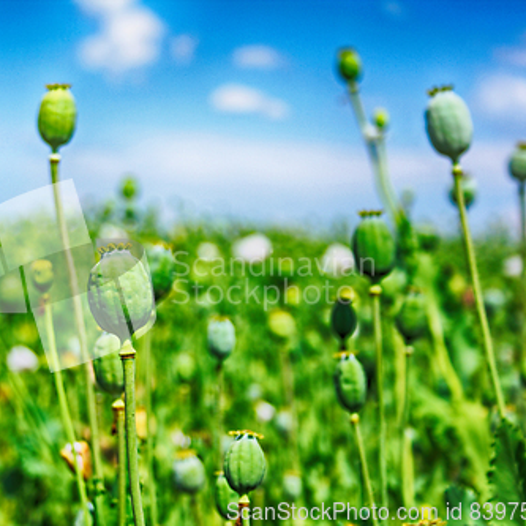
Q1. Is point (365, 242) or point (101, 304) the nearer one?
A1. point (101, 304)

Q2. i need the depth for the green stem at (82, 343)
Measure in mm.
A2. 503

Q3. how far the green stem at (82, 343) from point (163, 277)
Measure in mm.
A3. 81

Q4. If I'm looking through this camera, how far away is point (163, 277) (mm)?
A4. 548

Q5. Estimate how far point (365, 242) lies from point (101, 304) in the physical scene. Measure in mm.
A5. 222

